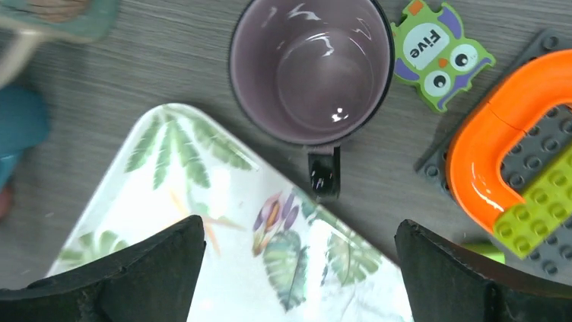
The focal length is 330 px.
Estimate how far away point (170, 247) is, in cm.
11.2
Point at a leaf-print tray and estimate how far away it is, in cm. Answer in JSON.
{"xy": [215, 250], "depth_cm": 28.8}
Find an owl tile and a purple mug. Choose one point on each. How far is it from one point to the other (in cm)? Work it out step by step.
Owl tile: at (436, 52), depth ≈ 22.2 cm
Purple mug: at (310, 72), depth ≈ 25.4 cm
Gap across the image ≈ 8.5 cm
Depth gap = 25.4 − 22.2 = 3.2 cm
Straight-line distance = √(gap across the image² + depth gap²) = √(8.5² + 3.2²) = 9.1 cm
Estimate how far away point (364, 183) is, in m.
0.262
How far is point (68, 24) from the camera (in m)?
0.243
